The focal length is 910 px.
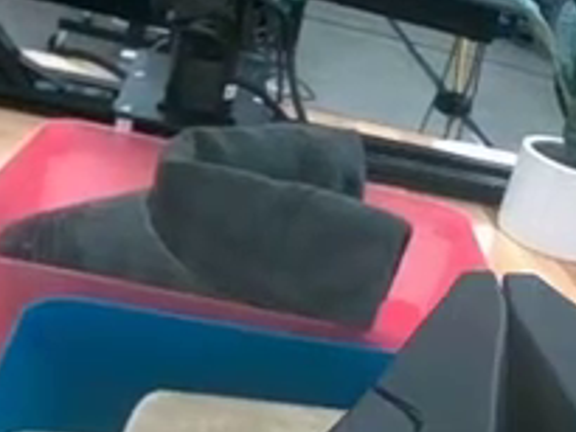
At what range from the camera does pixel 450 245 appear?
58.5cm

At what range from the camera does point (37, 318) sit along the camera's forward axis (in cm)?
34.7

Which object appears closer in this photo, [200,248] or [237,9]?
[200,248]

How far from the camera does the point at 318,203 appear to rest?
0.39m

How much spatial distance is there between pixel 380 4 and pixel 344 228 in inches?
28.77

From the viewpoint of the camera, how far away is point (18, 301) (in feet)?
1.25

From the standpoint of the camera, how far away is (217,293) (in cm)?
40.2

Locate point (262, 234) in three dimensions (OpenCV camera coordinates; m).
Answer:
(-0.009, 0.007, 0.395)

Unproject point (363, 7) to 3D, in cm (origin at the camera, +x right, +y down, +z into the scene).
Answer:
(9.2, -24.9, 107.0)

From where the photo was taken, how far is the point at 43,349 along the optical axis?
1.146 feet

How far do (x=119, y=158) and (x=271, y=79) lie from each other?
0.27 metres

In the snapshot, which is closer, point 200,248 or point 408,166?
point 200,248

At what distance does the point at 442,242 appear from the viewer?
585 mm

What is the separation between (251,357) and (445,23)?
2.610 feet

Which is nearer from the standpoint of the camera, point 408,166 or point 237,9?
point 237,9

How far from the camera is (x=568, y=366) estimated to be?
0.260 feet

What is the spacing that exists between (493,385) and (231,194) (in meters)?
0.32

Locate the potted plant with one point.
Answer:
(574, 138)
